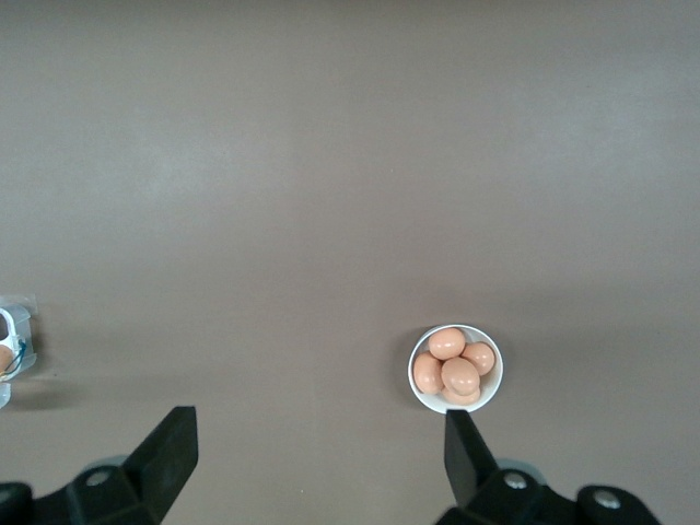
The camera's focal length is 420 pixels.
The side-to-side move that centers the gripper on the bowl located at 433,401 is 12 centimetres right.
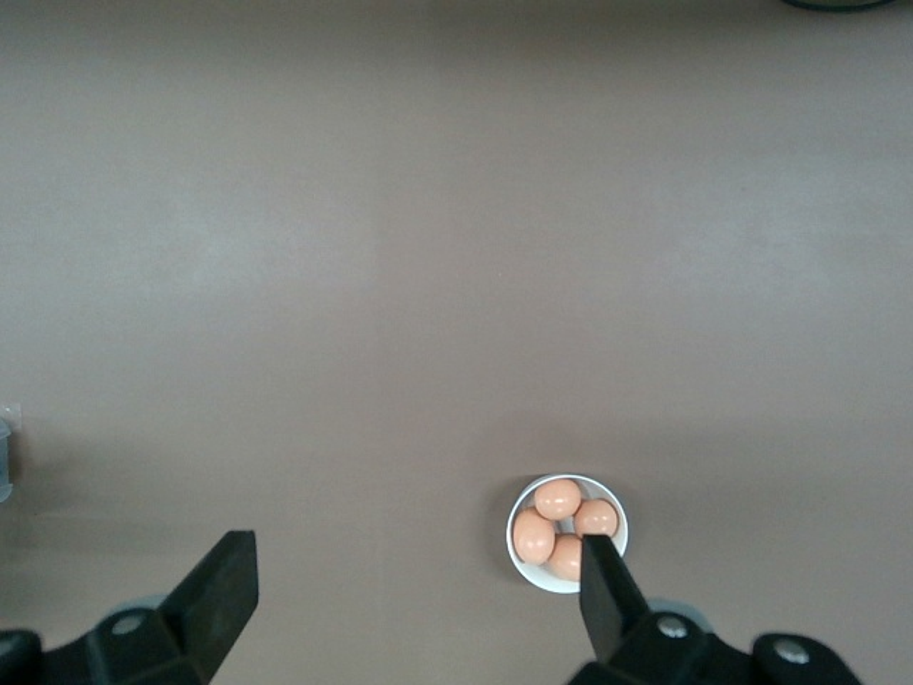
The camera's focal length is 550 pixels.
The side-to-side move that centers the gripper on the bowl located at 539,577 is 9 centimetres right.
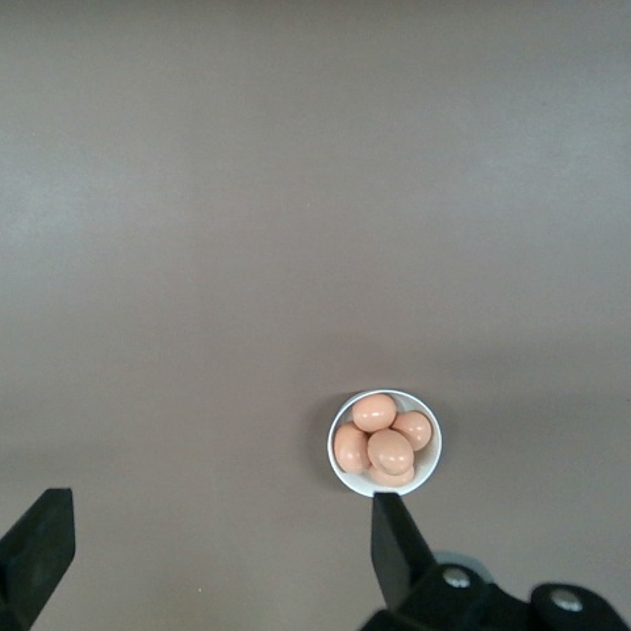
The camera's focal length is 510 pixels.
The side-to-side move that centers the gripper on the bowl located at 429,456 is 19 centimetres right.
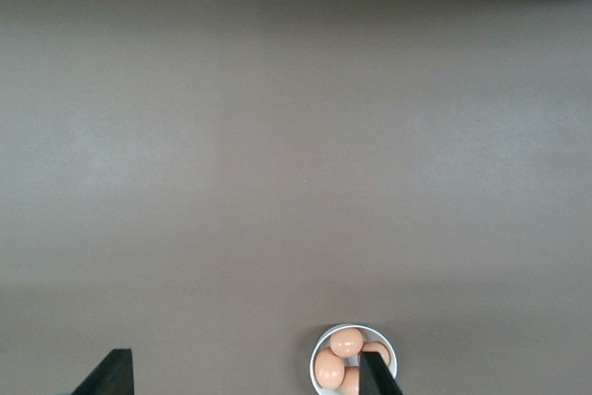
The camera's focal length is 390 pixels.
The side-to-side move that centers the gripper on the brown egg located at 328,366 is 9 centimetres right.
